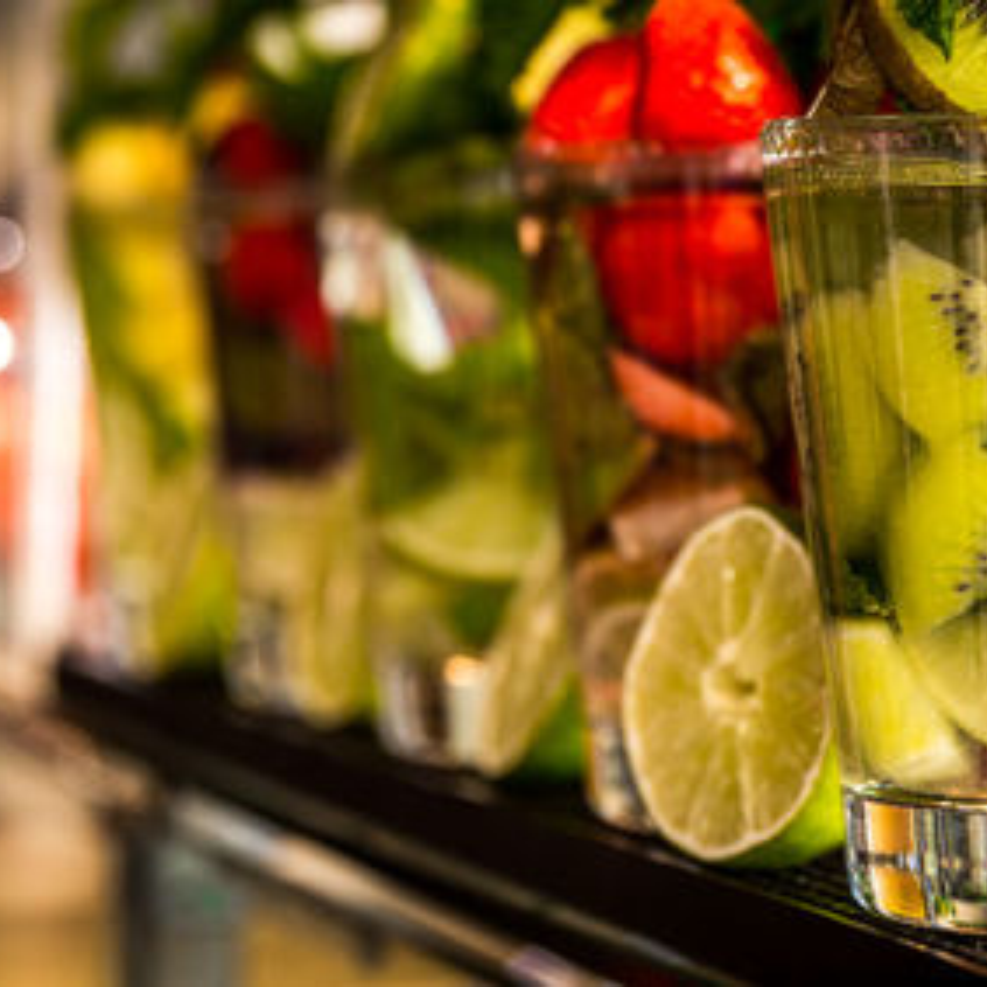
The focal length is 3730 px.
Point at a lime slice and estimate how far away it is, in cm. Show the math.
Location: (736, 701)
Edges: (729, 512), (743, 862)
Size in the image = sqrt((743 - 729)^2 + (862 - 512)^2) = 350 px
Real size ≈ 5.7 cm
Distance = focal length * real size / size in the image = 3730 * 5.7 / 350 = 60.7 cm
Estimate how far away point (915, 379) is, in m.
0.528
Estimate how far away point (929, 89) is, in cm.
53.6
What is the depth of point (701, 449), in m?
0.620
